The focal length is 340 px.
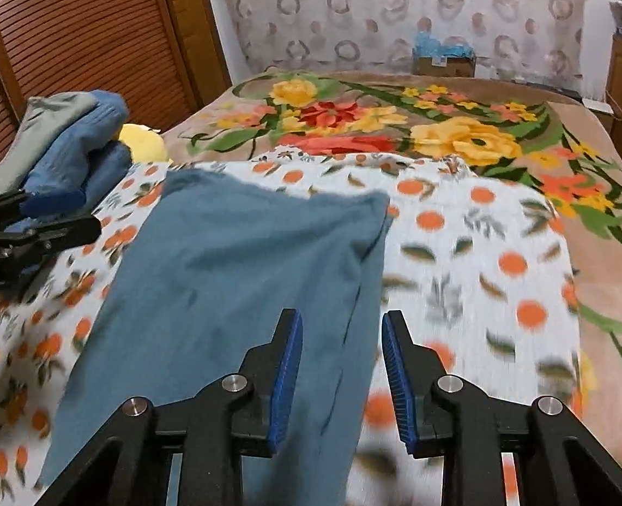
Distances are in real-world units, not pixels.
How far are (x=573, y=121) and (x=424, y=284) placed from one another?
109.5cm

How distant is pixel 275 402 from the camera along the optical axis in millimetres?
78

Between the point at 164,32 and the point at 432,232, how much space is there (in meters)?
1.321

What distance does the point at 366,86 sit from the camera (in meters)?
1.172

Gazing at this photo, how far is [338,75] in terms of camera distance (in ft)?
4.146

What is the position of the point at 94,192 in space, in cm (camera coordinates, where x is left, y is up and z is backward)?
(26.4, 7.0, -36.0)

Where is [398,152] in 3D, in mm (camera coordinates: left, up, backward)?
(-213, 247, -814)

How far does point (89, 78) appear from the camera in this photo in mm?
826

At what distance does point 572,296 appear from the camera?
0.162 m

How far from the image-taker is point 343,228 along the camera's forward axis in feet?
0.800

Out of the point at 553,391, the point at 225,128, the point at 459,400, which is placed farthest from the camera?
the point at 225,128

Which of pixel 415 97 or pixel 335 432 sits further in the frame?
pixel 415 97

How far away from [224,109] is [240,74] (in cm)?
124.7

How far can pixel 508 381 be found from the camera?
14.5 cm

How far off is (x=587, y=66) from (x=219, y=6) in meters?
2.249

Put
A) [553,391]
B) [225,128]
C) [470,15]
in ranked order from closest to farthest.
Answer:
[553,391] → [225,128] → [470,15]

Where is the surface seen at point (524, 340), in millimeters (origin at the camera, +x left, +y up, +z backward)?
(-112, -47, -157)

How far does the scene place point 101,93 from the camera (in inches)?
14.16

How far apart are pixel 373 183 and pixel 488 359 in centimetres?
16.7

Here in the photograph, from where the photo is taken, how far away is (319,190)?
0.283 m

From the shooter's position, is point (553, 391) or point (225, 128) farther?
point (225, 128)

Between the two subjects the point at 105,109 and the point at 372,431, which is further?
the point at 105,109

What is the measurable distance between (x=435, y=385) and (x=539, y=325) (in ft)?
0.412
